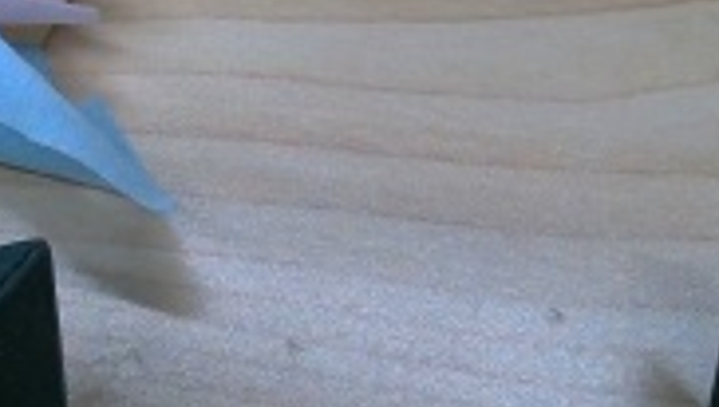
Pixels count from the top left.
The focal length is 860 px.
Let me know whether the point at (278, 167) is farther from the camera than 210 mm. Return a boolean.
Answer: False
Quick one: depth of the point at (349, 290)?
Answer: 108 mm
When you look at this picture and think about how far things are from the camera, which would you say is nearer, the point at (254, 262) or the point at (420, 25)?
Answer: The point at (254, 262)
From this vantage point, how far off is the point at (614, 258)?
Answer: 112 mm
Judging from the image, how far is the point at (254, 262) from the point at (349, 290)?
Answer: 13 mm
Find the distance between the point at (543, 393) and the camera.
Answer: 103 mm
What's the range from the camera to the point at (274, 128)?
Answer: 121 mm
